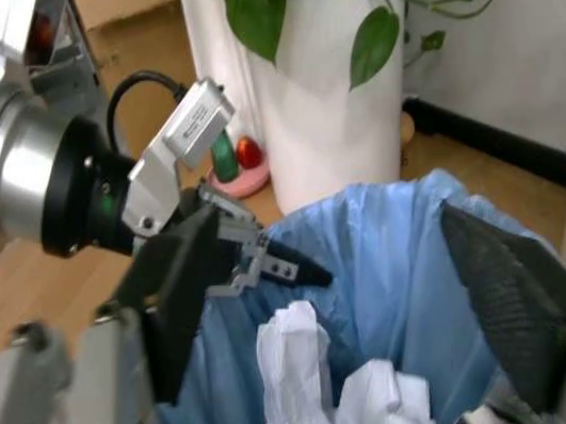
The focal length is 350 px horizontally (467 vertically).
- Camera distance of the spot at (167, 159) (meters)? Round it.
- 0.21 metres
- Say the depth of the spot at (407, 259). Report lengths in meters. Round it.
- 0.22 metres
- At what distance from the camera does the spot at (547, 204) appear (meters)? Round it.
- 0.74 metres
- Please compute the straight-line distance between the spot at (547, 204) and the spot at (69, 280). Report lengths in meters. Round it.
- 1.21 metres
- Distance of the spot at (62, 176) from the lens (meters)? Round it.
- 0.19 metres
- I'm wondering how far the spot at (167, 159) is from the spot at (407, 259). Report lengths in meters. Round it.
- 0.16 metres
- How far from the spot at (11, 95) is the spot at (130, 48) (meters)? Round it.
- 0.99 metres
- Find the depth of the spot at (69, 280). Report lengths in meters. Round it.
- 0.96 metres
